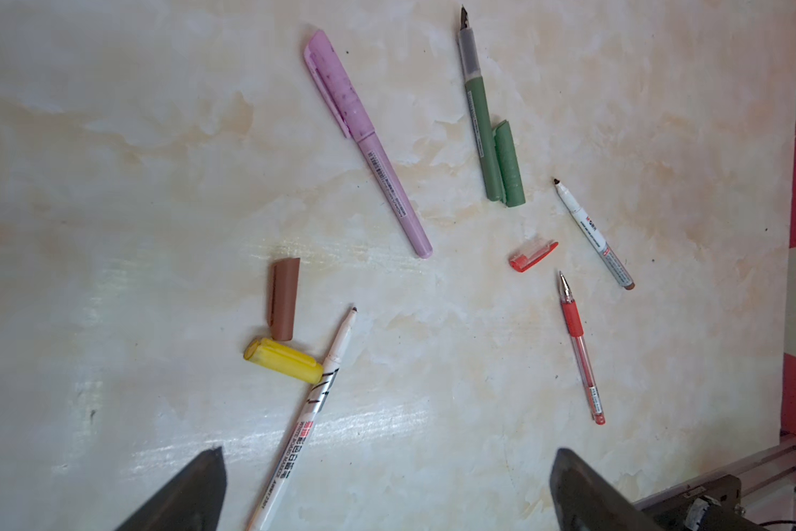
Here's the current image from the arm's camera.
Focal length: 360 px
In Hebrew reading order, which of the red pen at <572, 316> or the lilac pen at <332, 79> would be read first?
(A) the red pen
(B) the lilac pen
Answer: A
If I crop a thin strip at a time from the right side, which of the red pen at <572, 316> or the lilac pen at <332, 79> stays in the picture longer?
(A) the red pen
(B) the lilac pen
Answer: B
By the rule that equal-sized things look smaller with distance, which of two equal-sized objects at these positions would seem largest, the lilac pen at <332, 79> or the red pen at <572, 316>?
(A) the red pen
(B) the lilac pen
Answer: B
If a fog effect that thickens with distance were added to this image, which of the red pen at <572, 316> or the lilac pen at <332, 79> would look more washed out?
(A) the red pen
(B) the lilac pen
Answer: A
